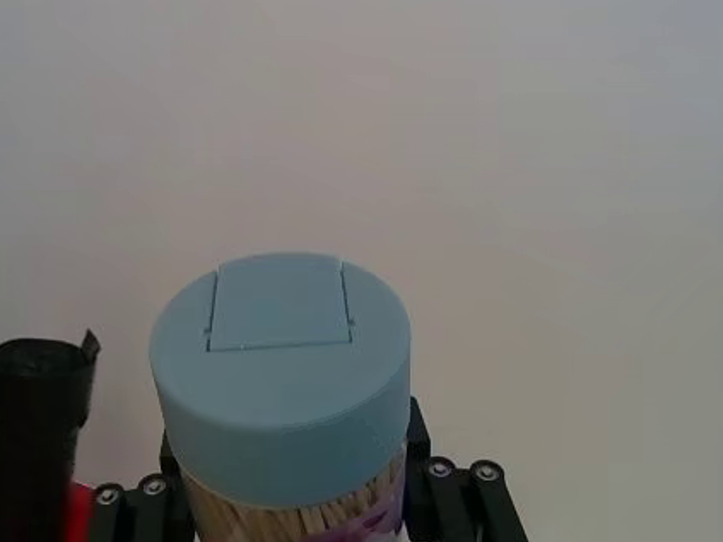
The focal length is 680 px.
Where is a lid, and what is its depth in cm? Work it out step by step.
Position in the image: (277, 353)
Opposite edges: (156, 380), (407, 380)
Size in the image = 407 - 156 = 251 px
True size: about 4.1 cm
Distance = focal length * true size / size in the image = 680 * 4.1 / 251 = 11.1 cm
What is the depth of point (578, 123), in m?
0.346
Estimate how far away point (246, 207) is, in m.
0.403
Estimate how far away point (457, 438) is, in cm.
40.5
